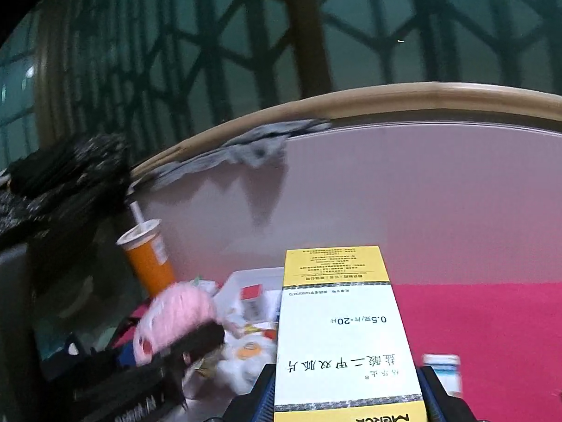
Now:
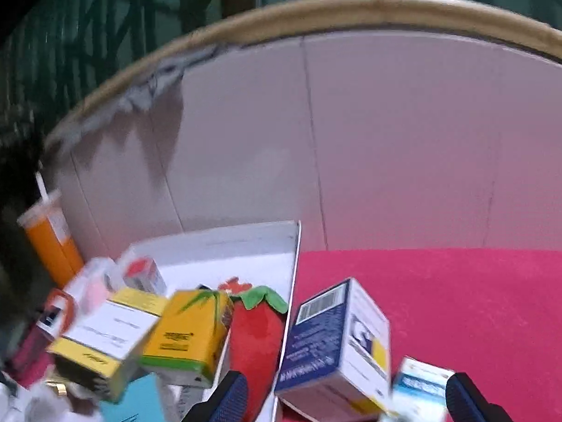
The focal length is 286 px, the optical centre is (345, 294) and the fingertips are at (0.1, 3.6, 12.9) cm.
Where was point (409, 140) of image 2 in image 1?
[452, 201]
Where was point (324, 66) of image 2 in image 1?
[395, 144]
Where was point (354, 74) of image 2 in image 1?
[416, 151]
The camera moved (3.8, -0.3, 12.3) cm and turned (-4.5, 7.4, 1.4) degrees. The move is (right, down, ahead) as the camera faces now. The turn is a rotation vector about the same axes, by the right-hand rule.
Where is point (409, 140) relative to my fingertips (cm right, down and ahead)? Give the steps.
Match in image 1: (452, 201)
Lens distortion: too large to triangulate
Estimated depth ~ 24.6 cm
Right of the camera ~ 6.2 cm
Down from the camera ~ -15.2 cm
From the fingertips = (right, down, depth) - fingertips = (6.2, -15.2, 24.6) - (0.1, 3.6, 12.9) = (6.1, -18.8, 11.7) cm
Between the fingers? no
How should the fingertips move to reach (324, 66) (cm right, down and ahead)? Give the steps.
Match in image 1: (395, 144)
Lens distortion: too large to triangulate
Estimated depth ~ 20.3 cm
Right of the camera ~ -2.0 cm
Down from the camera ~ -21.3 cm
From the fingertips = (right, down, depth) - fingertips = (-2.0, -21.3, 20.3) - (0.1, 3.6, 12.9) = (-2.1, -24.9, 7.4) cm
Between the fingers? no
